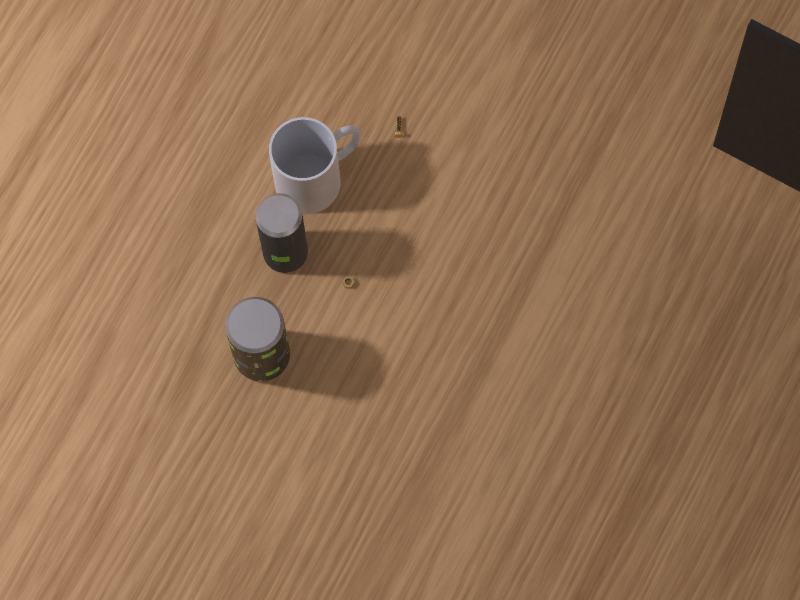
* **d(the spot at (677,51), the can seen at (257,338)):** 2.1 ft.
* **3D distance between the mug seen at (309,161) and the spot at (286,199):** 0.5 ft.
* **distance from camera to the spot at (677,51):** 9.7 ft.
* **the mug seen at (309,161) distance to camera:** 9.6 ft.
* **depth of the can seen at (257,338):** 9.0 ft.
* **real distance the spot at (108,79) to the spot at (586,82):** 1.9 ft.
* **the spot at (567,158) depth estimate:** 9.6 ft.
